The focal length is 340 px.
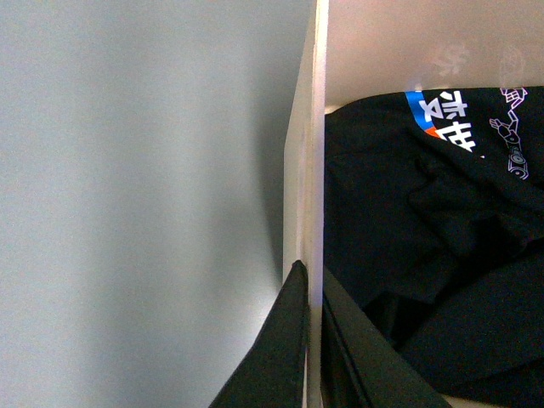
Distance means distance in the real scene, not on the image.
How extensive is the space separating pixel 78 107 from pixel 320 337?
1.245 feet

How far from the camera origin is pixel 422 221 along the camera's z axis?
10.94 inches

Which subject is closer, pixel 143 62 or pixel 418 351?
pixel 418 351

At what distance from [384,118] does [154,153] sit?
0.755 feet

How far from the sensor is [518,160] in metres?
0.278

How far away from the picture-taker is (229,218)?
0.350 meters

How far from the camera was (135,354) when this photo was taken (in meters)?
0.331

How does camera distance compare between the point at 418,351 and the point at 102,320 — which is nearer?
the point at 418,351

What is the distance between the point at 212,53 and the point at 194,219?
0.603 feet

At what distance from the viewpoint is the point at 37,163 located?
35.0 centimetres

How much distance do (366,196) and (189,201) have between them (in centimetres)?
17.7

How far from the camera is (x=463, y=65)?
243 millimetres

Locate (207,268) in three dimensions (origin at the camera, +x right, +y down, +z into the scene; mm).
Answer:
(-65, 60, 343)

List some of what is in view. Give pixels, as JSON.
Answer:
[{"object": "hamper", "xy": [312, 128]}]

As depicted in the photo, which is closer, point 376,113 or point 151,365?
point 376,113

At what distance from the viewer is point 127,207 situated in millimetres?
348

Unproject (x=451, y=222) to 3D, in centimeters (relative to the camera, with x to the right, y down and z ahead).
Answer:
(14.4, 1.1, 26.9)

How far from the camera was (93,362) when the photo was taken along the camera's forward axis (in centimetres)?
32.9
